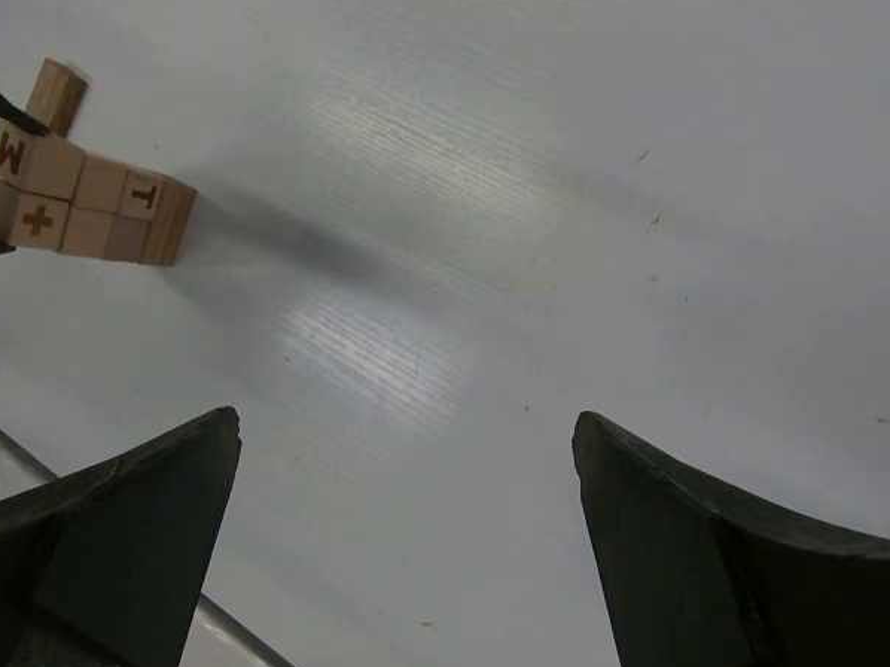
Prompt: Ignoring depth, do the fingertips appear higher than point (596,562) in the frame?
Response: Yes

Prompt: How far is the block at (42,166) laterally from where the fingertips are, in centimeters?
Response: 19.8 centimeters left

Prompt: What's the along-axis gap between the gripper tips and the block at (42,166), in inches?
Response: Approximately 7.4 inches

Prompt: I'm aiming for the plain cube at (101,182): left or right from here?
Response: Left

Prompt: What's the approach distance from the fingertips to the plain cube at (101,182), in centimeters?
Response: Approximately 21.0 centimeters

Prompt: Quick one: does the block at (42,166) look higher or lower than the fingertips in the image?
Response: Higher

